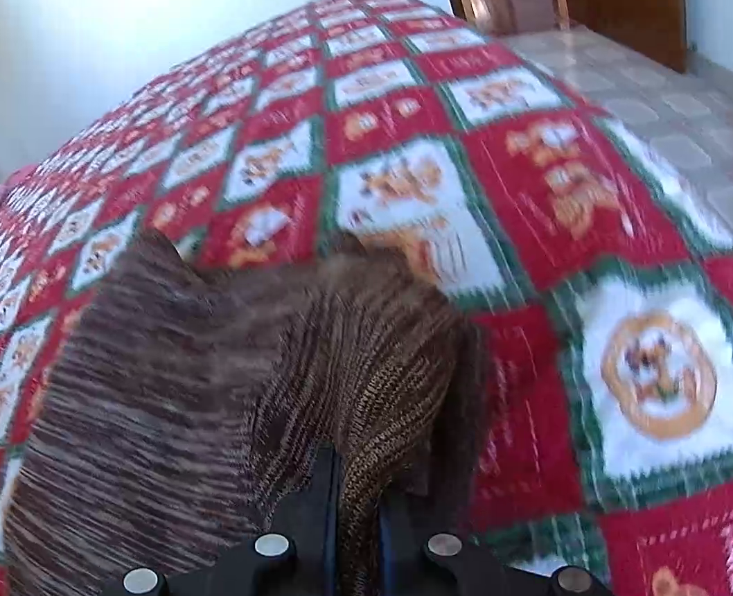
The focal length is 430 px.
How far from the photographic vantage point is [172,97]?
0.72m

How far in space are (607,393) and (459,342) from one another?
55 millimetres

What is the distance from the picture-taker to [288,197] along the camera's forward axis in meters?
0.28

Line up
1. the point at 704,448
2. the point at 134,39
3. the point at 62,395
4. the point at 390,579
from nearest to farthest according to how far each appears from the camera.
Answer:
1. the point at 390,579
2. the point at 704,448
3. the point at 62,395
4. the point at 134,39

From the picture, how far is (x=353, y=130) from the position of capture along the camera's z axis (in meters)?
0.31

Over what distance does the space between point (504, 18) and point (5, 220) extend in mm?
3001

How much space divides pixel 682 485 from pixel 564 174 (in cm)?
16.0

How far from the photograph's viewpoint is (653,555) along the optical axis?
89 mm

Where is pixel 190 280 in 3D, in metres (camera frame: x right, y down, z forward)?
(-0.085, -0.010, 0.195)

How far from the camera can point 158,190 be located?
0.39 m

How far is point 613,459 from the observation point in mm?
112

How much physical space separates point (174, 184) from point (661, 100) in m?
1.73

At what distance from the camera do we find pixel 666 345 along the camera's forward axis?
0.435ft

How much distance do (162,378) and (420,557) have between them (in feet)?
0.41

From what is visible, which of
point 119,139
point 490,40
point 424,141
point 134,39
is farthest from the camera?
point 134,39

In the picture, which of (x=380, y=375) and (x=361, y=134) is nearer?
(x=380, y=375)

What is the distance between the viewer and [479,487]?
119 mm

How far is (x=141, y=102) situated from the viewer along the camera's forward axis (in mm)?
869

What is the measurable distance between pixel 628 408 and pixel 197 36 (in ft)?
7.36

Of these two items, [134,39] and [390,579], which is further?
[134,39]

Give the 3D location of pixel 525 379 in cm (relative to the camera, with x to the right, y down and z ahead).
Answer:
(5.5, 2.7, 13.8)

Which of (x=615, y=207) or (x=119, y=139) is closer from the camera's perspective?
(x=615, y=207)

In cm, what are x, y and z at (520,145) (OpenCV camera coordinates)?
(9.3, -9.5, 23.6)
